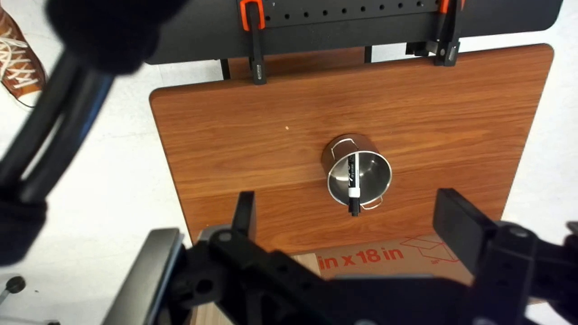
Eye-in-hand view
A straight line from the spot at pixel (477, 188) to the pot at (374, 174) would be 9.0 inches long.
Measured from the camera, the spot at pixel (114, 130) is 54.9 inches away.
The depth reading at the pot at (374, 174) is 21.7 inches.
